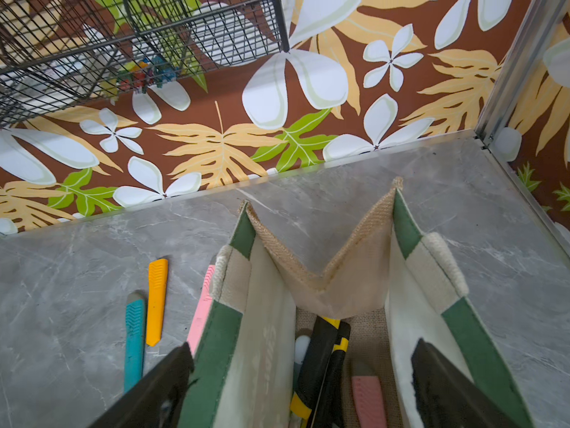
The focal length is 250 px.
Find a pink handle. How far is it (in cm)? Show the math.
Pixel: (366, 384)
Edges: (356, 410), (384, 406)
Size in the image = √((384 − 356)² + (410 − 406)²) = 28 px
Actual size ≈ 3.3 cm
Distance from the camera = focal length × actual size ÷ size in the image = 250 × 3.3 ÷ 28 = 29.5 cm
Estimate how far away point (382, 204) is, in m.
0.181
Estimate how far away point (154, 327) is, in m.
0.404
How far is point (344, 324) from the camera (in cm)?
33.3
